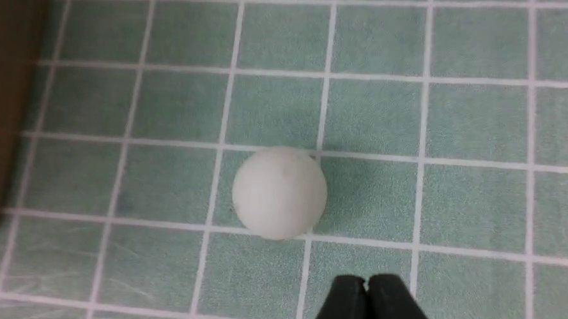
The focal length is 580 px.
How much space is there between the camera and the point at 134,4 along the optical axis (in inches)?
12.95

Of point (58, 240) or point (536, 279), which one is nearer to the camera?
point (536, 279)

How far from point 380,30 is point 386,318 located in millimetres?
232

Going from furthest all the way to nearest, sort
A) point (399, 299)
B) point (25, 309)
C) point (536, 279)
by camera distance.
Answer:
1. point (25, 309)
2. point (536, 279)
3. point (399, 299)

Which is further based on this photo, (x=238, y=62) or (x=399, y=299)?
(x=238, y=62)

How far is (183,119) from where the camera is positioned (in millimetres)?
316

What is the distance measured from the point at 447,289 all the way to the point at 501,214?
0.149 ft

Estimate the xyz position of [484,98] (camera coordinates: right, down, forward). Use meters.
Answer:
(0.102, -0.031, 0.288)

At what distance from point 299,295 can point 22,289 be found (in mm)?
141

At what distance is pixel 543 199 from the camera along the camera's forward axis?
0.899ft

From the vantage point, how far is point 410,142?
0.954ft

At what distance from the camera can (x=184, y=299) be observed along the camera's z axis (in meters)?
0.300

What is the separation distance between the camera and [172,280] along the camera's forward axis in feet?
0.991

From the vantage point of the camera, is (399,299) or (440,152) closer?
(399,299)

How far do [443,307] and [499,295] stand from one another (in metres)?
0.028

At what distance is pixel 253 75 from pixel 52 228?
0.428 feet

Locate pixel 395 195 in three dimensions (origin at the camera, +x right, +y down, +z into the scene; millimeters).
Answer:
(56, 18, 287)

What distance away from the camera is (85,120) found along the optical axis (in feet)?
1.059

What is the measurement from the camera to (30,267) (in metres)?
0.313

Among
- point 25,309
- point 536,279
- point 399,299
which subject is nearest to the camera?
point 399,299

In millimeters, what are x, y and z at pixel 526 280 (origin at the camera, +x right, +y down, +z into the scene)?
(117, 58, 269)

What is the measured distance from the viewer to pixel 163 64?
322mm
